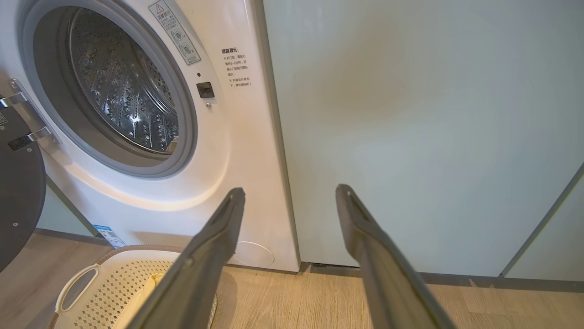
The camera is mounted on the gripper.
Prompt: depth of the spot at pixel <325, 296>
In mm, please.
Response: Roughly 525 mm.

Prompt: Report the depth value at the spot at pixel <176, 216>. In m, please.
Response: Roughly 0.503 m.

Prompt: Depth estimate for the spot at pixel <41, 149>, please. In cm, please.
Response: Roughly 45.5 cm.

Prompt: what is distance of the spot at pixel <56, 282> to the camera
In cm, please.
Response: Roughly 65.6 cm.

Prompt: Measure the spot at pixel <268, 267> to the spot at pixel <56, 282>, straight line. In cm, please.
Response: Roughly 69.2 cm.

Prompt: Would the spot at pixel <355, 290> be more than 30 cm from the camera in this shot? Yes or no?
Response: Yes.

